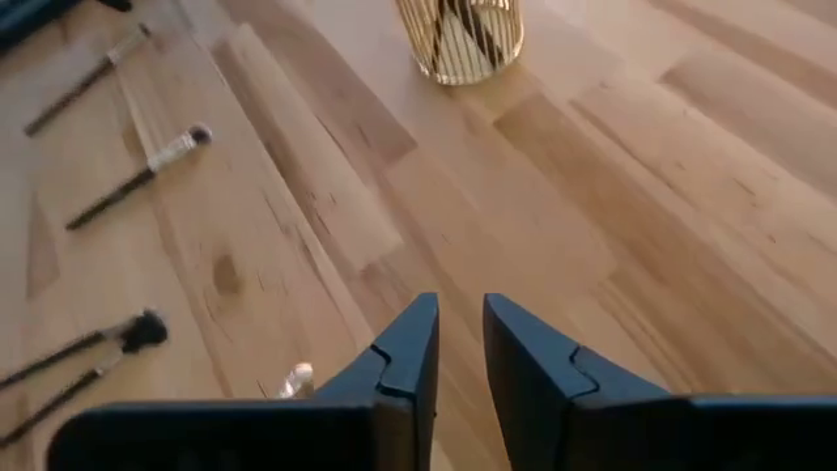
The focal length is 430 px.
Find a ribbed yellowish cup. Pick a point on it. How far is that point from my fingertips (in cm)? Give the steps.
Where the fingertips would meet: at (468, 310), depth ≈ 10.9 cm
Ribbed yellowish cup: at (463, 32), depth ≈ 25.6 cm
Forward = object depth − fingertip depth = 25.6 − 10.9 = 14.7 cm
Right of the fingertips ≈ 1.1 cm
Down from the fingertips ≈ -14.3 cm
Distance = √(forward² + right² + down²) = √(14.7² + 1.1² + (-14.3)²) = 20.5 cm
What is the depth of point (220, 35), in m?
0.38
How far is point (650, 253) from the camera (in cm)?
21.2
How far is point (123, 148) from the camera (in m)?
0.35
